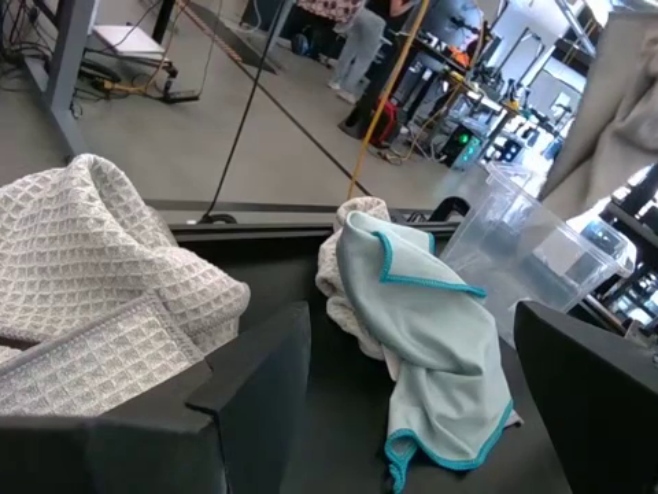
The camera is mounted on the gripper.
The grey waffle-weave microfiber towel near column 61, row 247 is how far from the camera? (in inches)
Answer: 8.7 inches
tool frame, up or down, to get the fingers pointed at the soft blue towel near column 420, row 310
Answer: down
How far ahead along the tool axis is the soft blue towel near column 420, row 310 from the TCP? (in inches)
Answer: 8.3 inches
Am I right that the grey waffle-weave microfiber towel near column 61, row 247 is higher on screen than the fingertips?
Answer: yes
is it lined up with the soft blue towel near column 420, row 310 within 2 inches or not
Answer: no
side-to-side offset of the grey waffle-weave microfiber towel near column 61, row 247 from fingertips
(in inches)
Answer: left 6.5 inches
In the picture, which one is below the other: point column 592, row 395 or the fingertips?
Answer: point column 592, row 395
